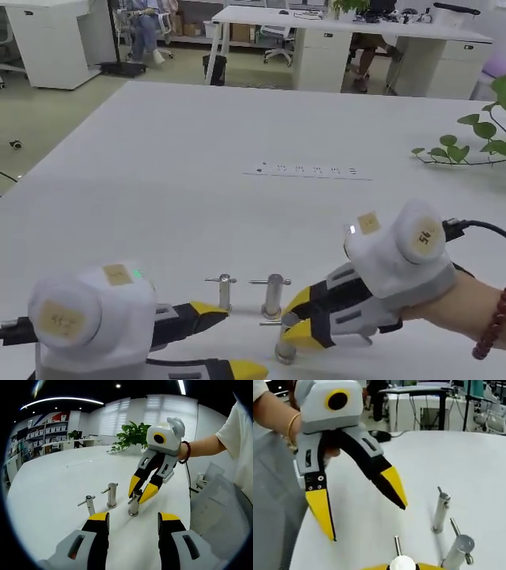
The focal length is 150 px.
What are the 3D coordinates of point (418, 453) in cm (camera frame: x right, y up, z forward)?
(10.3, 6.0, 39.2)

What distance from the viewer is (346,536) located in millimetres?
201

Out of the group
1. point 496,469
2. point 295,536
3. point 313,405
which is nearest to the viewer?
point 313,405

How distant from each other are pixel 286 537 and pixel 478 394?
2.059m

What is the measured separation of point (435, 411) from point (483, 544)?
206.3cm

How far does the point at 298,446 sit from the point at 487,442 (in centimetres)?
57.3

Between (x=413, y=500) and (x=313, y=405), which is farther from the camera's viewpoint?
(x=413, y=500)

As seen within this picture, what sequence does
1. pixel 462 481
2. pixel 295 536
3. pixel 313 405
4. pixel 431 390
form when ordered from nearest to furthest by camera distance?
pixel 313 405
pixel 295 536
pixel 462 481
pixel 431 390

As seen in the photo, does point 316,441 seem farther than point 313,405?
Yes

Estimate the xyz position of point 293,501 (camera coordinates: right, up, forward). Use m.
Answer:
(-0.177, -0.046, 0.265)

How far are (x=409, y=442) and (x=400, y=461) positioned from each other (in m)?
0.134

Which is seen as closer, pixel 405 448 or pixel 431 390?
pixel 405 448

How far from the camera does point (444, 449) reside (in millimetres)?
399

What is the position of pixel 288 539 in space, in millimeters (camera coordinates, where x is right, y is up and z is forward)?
(-171, -107, 221)

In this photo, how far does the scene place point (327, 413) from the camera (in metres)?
0.156

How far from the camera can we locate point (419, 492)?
10.37 inches

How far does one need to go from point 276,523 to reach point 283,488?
72 millimetres

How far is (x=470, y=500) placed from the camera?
0.229m

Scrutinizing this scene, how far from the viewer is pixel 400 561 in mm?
102

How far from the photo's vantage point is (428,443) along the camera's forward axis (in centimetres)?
44.3

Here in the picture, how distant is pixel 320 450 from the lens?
0.166 m

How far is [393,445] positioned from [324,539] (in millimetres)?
334

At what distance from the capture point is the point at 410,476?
30.7 centimetres
